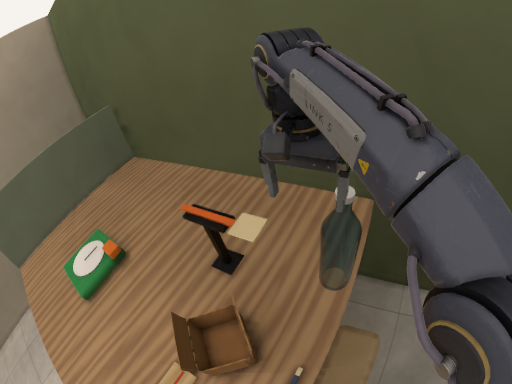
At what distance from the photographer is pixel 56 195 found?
118.6cm

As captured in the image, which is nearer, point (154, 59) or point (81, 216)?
point (154, 59)

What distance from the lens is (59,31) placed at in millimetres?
1188

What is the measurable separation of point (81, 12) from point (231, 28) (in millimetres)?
1350

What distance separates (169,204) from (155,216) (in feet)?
0.317

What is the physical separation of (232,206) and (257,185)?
0.166 m

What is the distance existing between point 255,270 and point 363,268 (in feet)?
2.921

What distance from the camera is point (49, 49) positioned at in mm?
1295

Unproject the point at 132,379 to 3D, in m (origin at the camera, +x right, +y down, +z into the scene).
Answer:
(-0.387, 0.588, 0.479)

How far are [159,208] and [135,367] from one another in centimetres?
76.9

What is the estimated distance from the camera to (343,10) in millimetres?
519

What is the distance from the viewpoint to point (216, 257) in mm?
817

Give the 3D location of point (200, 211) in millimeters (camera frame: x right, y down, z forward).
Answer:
(-157, 55, 641)

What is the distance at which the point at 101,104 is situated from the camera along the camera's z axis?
5.142 feet

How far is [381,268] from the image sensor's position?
3.938 feet

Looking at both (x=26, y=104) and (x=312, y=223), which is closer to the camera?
(x=312, y=223)

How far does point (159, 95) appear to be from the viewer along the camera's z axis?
45.98 inches

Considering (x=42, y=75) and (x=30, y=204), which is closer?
(x=30, y=204)

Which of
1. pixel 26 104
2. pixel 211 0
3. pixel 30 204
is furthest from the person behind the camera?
pixel 26 104

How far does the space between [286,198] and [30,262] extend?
169.3 centimetres

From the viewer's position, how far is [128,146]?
1660 mm

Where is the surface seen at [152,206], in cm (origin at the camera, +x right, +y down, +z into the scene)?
(-54.6, 7.7, 113.4)

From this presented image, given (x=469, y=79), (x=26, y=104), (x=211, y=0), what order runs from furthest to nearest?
1. (x=26, y=104)
2. (x=211, y=0)
3. (x=469, y=79)
